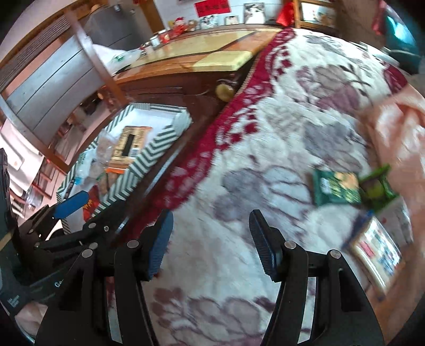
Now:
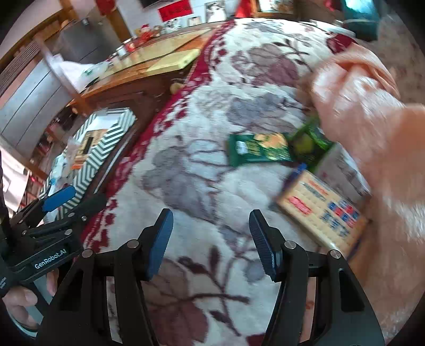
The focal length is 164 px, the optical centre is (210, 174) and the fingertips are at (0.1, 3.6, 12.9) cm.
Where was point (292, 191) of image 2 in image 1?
[362, 236]
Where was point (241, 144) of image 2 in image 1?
[325, 182]
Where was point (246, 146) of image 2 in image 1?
[329, 185]
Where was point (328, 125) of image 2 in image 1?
[391, 172]
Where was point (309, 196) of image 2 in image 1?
[374, 241]
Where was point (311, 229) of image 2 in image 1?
[371, 270]
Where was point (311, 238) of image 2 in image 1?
[367, 277]
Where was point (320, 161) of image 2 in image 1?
[383, 208]
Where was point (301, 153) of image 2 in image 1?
[371, 199]
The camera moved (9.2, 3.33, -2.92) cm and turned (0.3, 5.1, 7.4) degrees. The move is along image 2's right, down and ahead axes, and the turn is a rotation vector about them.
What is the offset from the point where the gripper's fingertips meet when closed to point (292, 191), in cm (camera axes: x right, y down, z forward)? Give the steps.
Same point in image 1: (362, 236)
Lens distortion: too large to triangulate
Depth: about 16.8 cm
Right of the camera: about 9.2 cm
Down from the camera: about 1.9 cm
From the fingertips = (right, down, depth) - fingertips = (9.2, 1.9, 16.8) - (0.1, 3.6, 12.9) = (9.1, -1.7, 3.9) cm
Is that point where the fingertips would close? no
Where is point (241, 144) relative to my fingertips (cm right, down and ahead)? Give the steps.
Same point in image 1: (325, 182)
Lens distortion: too large to triangulate
Depth: about 21.9 cm
Right of the camera = (x - centre x) * depth / focal length = (241 - 210) * 21.9 / 164 = 4.1 cm
Down from the camera = (y - centre y) * depth / focal length = (144 - 174) * 21.9 / 164 = -4.0 cm
From the fingertips = (right, down, depth) - fingertips = (4.1, -4.0, 21.9) - (0.1, 3.6, 12.9) = (4.0, -7.6, 9.0) cm
Is that point where the fingertips would close? no
